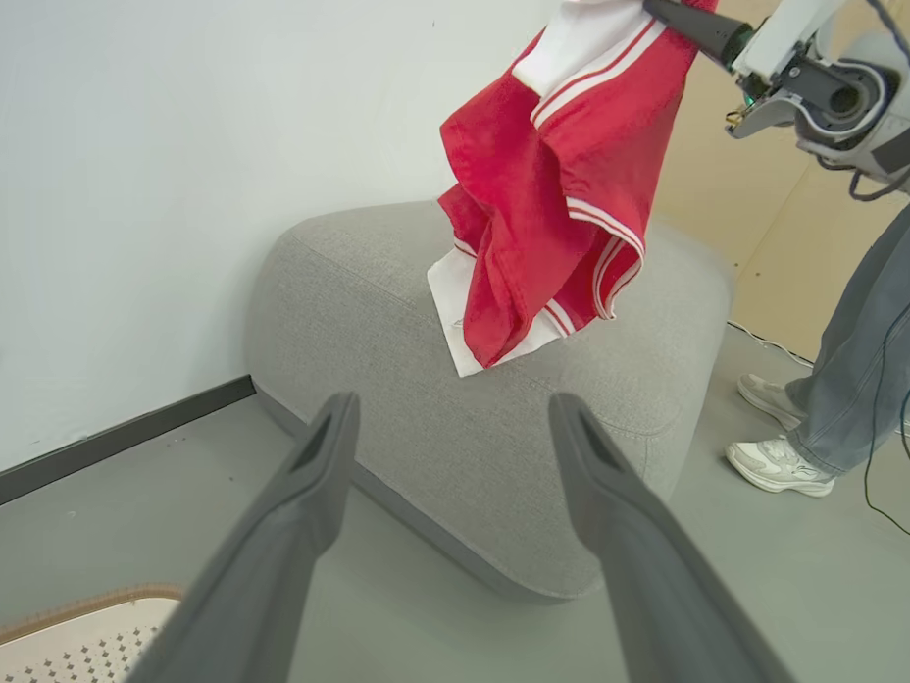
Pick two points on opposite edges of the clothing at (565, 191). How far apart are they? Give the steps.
Physical size: about 16.1 cm
Opposite edges: (449, 161), (650, 213)
Size in pixels = sqrt((650 - 449)^2 + (213 - 161)^2) = 208 px
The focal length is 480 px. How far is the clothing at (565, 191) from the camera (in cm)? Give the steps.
Depth = focal length * physical size / size in pixels = 480 * 16.1 / 208 = 37.2 cm
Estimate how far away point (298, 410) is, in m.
0.64
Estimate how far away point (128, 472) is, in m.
0.61
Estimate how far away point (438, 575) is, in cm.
62.5
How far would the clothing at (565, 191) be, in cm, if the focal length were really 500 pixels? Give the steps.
Depth = focal length * physical size / size in pixels = 500 * 16.1 / 208 = 38.7 cm
